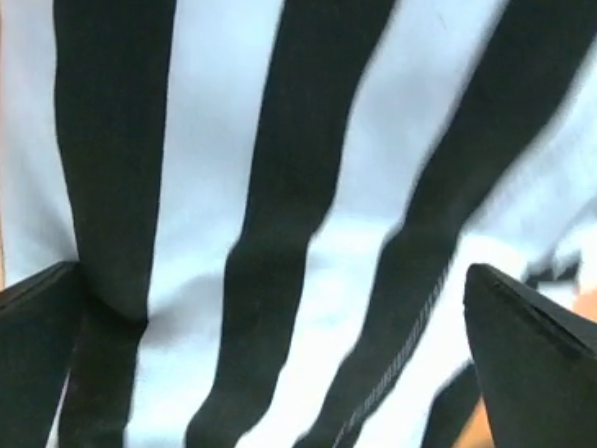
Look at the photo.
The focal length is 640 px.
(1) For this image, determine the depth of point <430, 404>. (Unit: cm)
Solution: 19.6
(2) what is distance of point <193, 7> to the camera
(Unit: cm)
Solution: 11.5
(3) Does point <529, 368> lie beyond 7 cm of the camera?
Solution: yes
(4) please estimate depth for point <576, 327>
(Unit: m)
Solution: 0.104
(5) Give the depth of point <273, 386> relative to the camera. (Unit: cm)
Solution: 18.3
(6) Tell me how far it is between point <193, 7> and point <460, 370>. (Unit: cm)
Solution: 13.0
